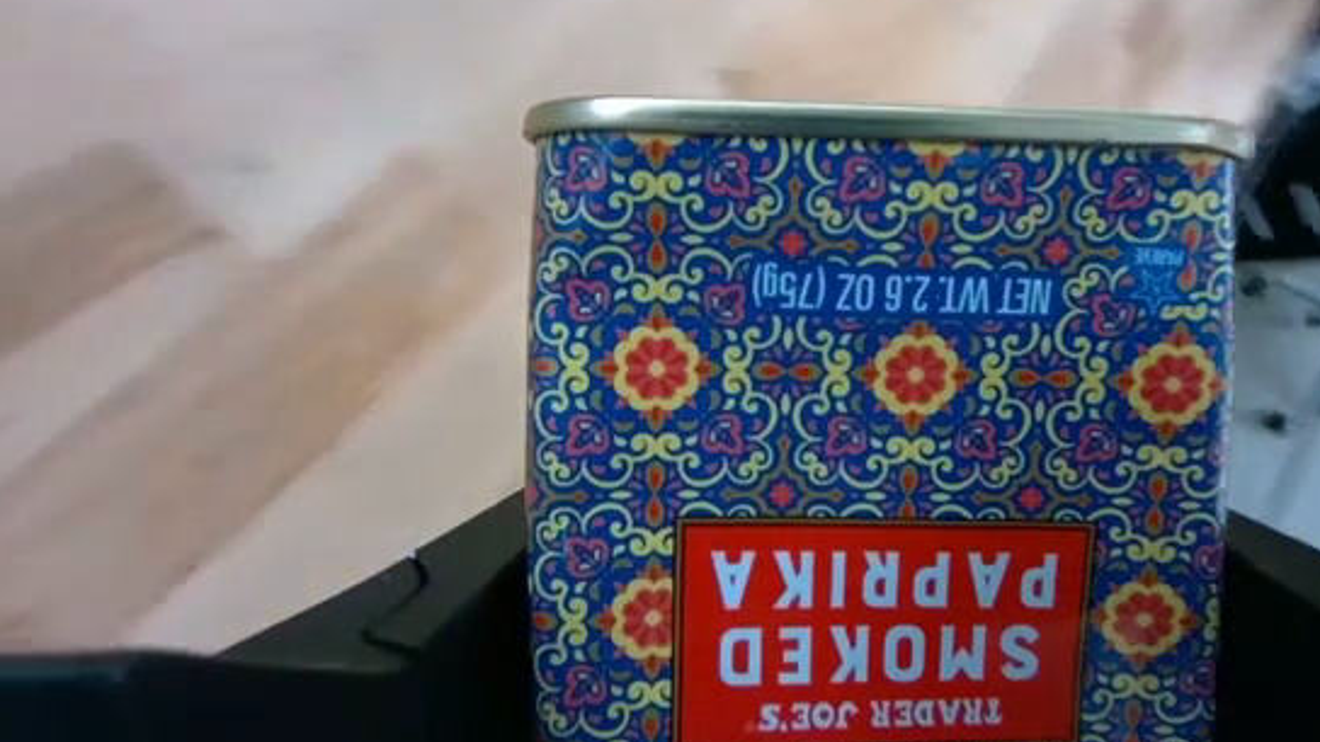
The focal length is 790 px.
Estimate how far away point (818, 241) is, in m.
0.065
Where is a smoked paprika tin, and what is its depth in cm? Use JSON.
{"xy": [884, 304], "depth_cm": 6.6}
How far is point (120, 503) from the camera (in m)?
0.184
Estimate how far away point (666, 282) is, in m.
0.065
